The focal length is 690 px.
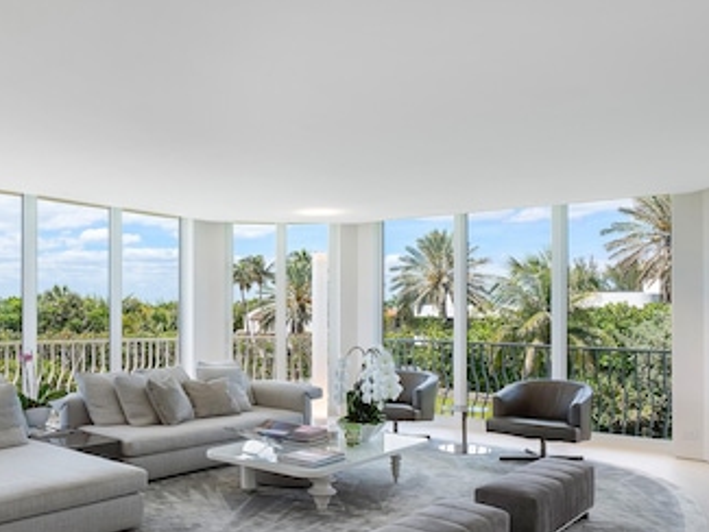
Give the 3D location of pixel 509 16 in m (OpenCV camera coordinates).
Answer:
(0.57, -0.94, 2.82)

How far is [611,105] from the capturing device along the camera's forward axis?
404 centimetres

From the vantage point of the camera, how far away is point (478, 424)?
809 centimetres

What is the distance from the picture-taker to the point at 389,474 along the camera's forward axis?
549 cm

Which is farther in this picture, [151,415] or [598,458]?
[598,458]

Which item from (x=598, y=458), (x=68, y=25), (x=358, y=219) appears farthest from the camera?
(x=358, y=219)

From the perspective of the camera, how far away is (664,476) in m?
5.89

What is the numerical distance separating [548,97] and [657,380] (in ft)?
15.0

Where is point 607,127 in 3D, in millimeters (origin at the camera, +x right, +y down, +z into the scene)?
(1485, -815, 4474)

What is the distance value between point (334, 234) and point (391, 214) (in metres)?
1.14

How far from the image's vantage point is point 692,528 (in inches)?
174

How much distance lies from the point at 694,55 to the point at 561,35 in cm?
70

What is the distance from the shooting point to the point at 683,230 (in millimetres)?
6928

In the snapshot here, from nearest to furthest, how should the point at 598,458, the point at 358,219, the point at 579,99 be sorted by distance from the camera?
the point at 579,99 → the point at 598,458 → the point at 358,219

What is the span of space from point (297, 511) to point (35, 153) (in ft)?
10.2

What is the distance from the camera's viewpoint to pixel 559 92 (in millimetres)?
3782

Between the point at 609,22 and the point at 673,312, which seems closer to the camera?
the point at 609,22

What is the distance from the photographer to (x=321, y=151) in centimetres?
492

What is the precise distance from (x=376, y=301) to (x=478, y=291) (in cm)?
130

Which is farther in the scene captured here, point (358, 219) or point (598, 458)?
point (358, 219)

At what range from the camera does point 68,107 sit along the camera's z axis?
3744mm

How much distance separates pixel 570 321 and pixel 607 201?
4.24ft

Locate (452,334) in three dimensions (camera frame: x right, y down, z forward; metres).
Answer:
(1.12, 0.84, 8.39)
